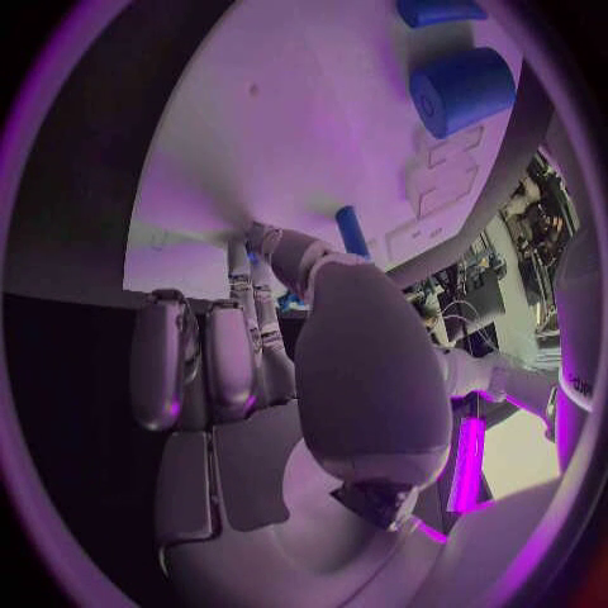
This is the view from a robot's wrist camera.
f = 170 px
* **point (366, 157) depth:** 98 mm
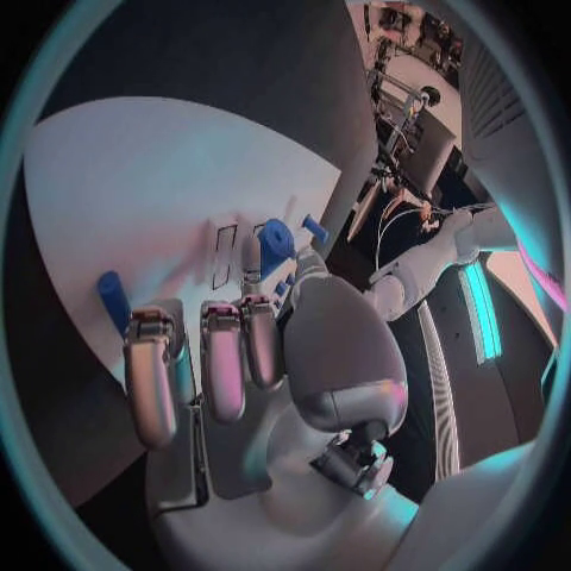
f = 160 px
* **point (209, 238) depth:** 119 mm
